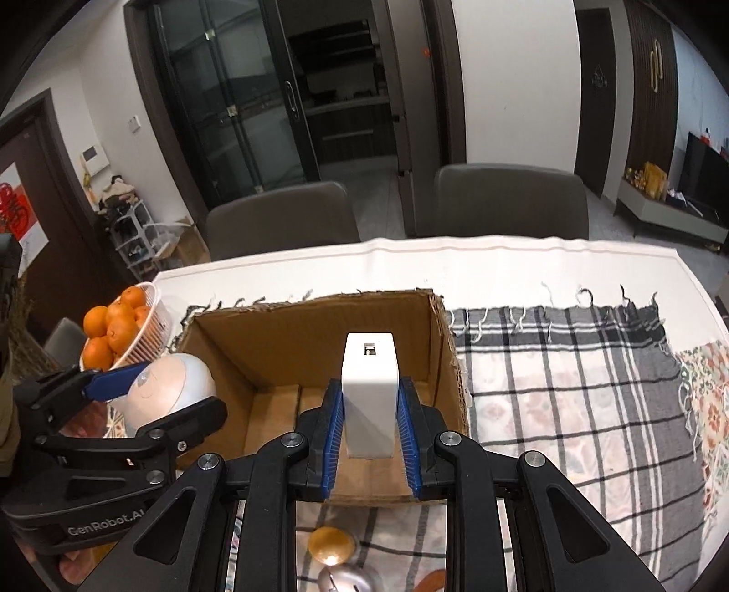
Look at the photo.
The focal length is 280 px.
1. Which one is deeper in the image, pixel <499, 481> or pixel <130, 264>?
Pixel <130, 264> is further away.
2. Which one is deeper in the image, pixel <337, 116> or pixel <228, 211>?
Pixel <337, 116> is further away.
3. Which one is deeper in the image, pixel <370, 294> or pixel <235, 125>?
Pixel <235, 125> is further away.
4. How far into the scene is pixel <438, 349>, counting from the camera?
21.9 centimetres or so.
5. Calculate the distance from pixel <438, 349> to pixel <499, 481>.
I get 15.8 centimetres.
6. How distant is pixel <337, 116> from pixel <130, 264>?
251.0 centimetres
